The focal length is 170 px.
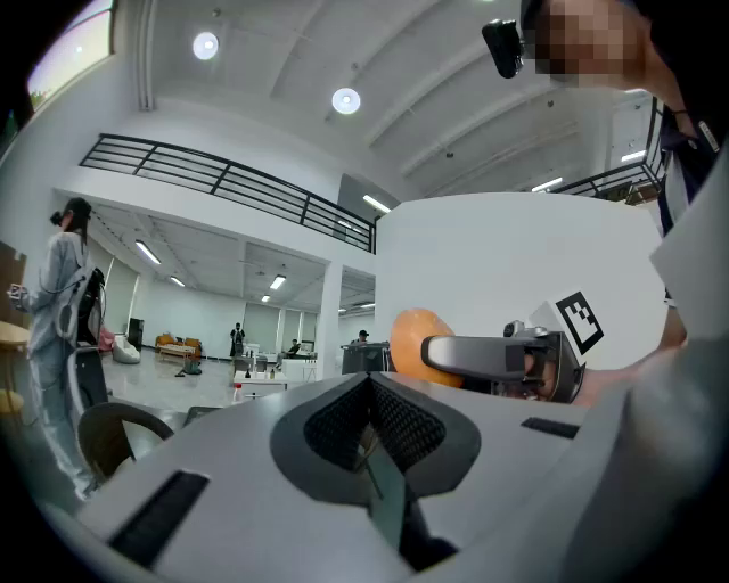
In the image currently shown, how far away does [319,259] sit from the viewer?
8.666 ft

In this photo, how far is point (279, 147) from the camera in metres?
2.63

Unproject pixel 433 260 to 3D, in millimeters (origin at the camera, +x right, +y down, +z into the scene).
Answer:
(986, -421, 2345)

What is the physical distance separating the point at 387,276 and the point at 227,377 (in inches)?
184.36

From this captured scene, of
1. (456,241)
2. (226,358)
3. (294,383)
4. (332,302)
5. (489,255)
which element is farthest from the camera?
(226,358)

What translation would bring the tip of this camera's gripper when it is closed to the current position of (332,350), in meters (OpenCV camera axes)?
(-0.480, 0.831, 2.283)

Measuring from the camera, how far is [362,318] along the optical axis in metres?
6.27

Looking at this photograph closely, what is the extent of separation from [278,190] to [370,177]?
2396 mm

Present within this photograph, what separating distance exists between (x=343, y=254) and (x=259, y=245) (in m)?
1.47

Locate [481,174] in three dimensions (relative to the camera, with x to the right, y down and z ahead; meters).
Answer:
(3.294, -3.248, 3.763)

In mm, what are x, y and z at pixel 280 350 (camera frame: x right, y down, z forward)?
(-3157, 2295, 5906)

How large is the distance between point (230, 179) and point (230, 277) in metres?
2.79

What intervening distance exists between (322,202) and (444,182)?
12.638 feet

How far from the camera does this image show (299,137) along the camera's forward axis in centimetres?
274.5

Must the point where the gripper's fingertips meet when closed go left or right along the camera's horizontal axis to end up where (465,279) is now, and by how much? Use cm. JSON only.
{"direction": "right", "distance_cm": 123.0}

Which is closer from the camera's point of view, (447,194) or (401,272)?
(401,272)

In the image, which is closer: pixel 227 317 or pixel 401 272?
pixel 401 272

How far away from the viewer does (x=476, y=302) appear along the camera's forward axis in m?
1.78

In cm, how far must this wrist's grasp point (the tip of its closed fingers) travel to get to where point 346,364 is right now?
214.3

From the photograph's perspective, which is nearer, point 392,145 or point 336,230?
point 336,230

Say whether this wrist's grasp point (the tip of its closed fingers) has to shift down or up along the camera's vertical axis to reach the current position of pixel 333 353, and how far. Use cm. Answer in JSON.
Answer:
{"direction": "down", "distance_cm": 88.5}

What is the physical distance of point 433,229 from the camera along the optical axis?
95.42 inches

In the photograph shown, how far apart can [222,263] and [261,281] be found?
122.6 cm

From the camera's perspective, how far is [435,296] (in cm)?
221.3

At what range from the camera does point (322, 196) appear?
3.16 meters

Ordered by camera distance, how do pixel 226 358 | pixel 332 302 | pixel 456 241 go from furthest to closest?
pixel 226 358, pixel 332 302, pixel 456 241

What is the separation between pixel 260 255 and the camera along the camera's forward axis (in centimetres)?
296.3
